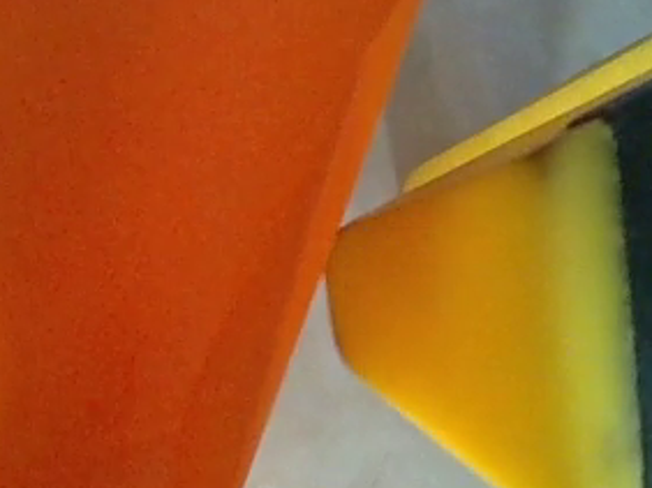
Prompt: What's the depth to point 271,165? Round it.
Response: about 14 cm

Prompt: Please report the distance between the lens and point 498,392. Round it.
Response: about 8 cm

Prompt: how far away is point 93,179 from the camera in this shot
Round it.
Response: about 12 cm

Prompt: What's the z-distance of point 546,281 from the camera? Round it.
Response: about 7 cm

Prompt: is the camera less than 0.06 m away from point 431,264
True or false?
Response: false

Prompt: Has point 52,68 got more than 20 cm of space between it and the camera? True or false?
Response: false

